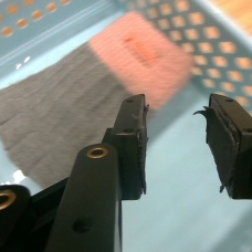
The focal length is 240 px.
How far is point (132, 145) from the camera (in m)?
0.080
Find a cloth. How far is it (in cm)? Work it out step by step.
Position in the image: (148, 70)
Edges: (6, 149), (177, 47)
Size in the image = sqrt((177 - 6)^2 + (149 - 47)^2) = 199 px
Actual size: about 16.3 cm
Distance = focal length * actual size / size in the image = 240 * 16.3 / 199 = 19.7 cm
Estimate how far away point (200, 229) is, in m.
0.180
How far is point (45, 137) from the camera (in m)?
0.200
